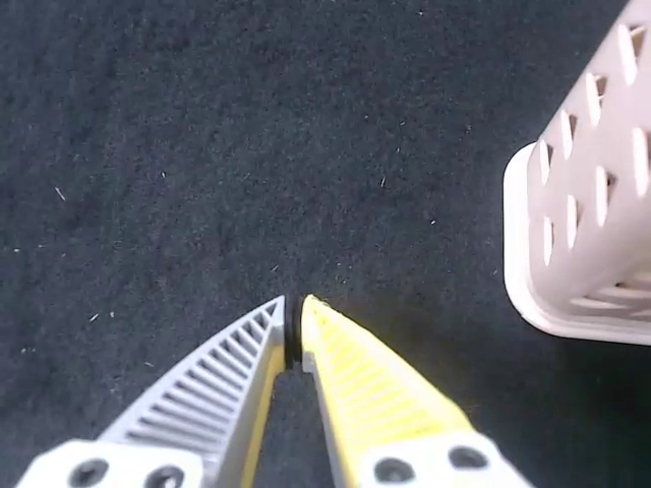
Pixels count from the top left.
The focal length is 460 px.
point (297, 155) camera range: 0.187m
point (395, 214) camera range: 0.176m
point (440, 239) camera range: 0.172m
point (220, 180) camera range: 0.185m
point (387, 253) camera range: 0.171m
point (17, 184) camera range: 0.190m
point (427, 229) range from camera: 0.173m
range point (297, 155) to point (17, 184): 0.115m
